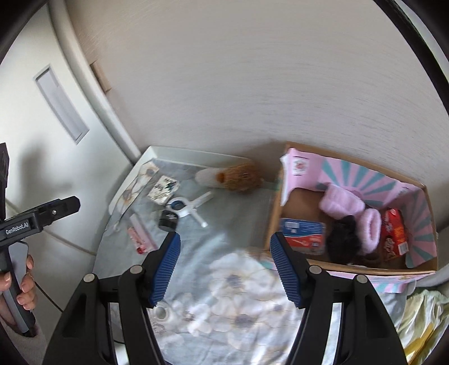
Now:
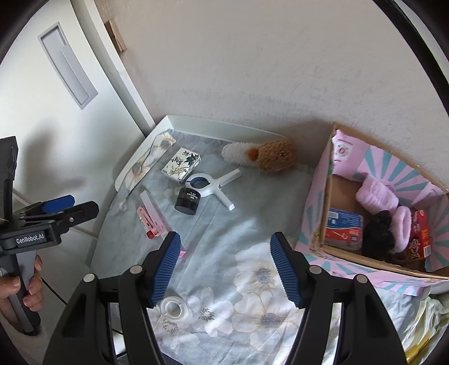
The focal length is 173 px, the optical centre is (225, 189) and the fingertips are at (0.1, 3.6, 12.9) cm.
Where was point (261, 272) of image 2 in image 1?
[232, 278]
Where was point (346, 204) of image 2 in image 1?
[308, 214]
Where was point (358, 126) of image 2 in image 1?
[312, 141]
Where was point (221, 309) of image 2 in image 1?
[200, 311]
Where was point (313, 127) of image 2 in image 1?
[271, 148]
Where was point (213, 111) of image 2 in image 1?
[187, 141]
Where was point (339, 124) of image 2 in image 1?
[293, 143]
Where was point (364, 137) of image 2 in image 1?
[319, 150]
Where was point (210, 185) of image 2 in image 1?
[186, 207]
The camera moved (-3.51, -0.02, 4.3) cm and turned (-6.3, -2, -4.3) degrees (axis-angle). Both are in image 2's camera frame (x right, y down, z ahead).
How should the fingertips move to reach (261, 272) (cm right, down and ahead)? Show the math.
Match in image 1: (232, 278)
Lens distortion: too large to triangulate
Depth: about 19.0 cm
Right of the camera: about 4.4 cm
Down from the camera: about 10.0 cm
From the fingertips = (right, down, depth) - fingertips = (4.4, 10.0, 19.0) - (0.1, 3.6, 12.9) = (4.3, 6.4, 6.1) cm
Between the fingers? no
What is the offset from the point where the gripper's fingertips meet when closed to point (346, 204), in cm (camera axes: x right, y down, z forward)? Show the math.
Match in image 1: (308, 214)
Lens distortion: too large to triangulate
Depth: about 20.5 cm
Right of the camera: about 17.5 cm
Down from the camera: about 2.2 cm
From the fingertips = (right, down, depth) - fingertips = (17.5, 2.2, 20.5) - (0.1, 3.6, 12.9) = (17.4, -1.4, 7.6) cm
Between the fingers? no
